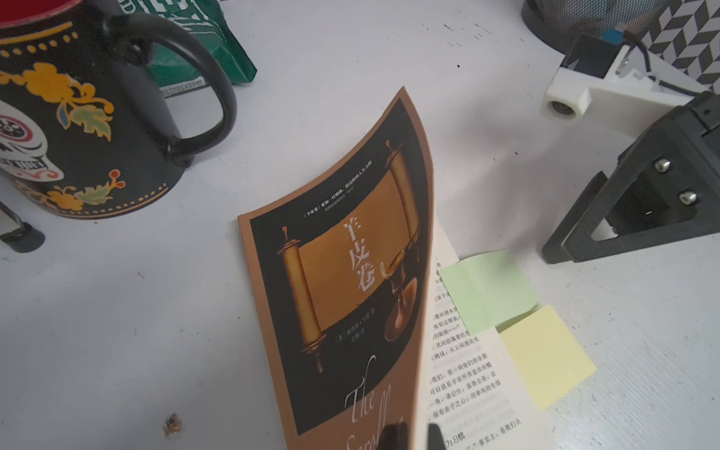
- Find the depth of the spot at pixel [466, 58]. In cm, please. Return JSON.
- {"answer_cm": 41.8}
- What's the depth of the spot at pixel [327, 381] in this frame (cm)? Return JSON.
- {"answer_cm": 17.1}
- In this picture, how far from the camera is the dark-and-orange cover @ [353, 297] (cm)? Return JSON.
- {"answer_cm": 17.8}
